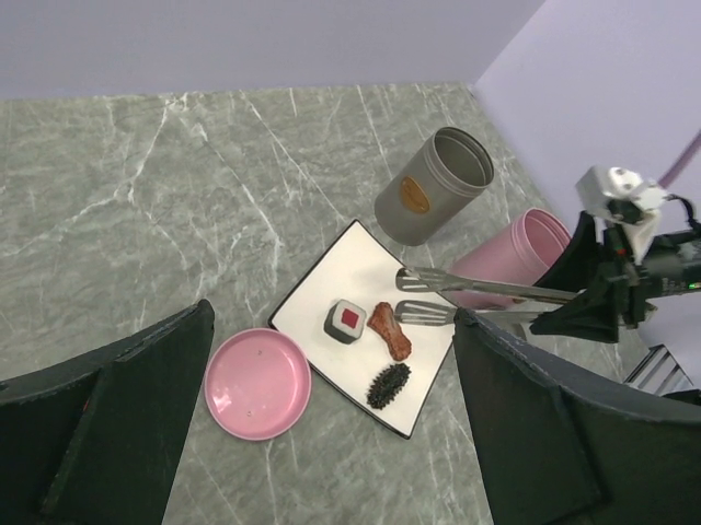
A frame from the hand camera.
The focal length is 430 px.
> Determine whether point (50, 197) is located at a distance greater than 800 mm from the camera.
No
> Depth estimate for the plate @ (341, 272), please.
573 mm
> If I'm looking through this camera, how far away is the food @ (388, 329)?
561 mm
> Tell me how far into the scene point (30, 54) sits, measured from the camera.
464 mm
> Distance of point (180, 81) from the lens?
596 mm
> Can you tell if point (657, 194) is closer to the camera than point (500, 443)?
No
